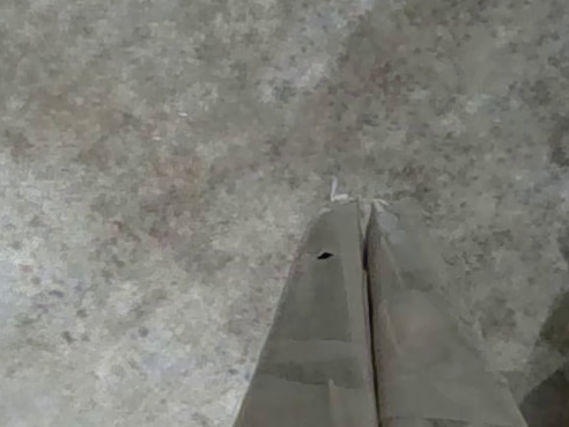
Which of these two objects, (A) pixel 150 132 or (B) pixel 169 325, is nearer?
(A) pixel 150 132

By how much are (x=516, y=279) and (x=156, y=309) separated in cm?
23.8

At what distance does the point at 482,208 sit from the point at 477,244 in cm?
2.4

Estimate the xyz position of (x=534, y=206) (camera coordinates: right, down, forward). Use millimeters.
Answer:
(157, -4, 472)

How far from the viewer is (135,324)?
0.507 metres

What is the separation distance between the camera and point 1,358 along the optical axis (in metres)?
0.520

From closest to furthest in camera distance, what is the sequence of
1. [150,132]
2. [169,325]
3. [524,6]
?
[524,6] → [150,132] → [169,325]

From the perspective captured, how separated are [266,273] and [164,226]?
0.073 meters

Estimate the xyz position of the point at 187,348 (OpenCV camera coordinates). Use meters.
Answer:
(-0.067, 0.093, 0.509)

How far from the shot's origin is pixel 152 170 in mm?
481

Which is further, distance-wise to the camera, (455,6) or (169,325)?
(169,325)

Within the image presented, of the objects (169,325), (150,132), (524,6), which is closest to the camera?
(524,6)

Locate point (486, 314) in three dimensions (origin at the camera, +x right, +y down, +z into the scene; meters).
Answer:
(0.132, 0.067, 0.492)

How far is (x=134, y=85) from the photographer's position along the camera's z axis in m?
0.469

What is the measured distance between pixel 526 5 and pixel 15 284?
14.55 inches

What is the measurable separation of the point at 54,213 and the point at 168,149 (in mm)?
88

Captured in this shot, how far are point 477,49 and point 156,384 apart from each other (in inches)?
11.97

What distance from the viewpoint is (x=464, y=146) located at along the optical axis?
0.466 meters

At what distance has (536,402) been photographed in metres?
0.505

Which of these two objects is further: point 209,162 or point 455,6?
point 209,162

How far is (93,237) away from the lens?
0.494 metres

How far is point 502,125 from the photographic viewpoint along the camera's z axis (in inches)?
18.18

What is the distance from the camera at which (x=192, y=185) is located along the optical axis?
1.580ft
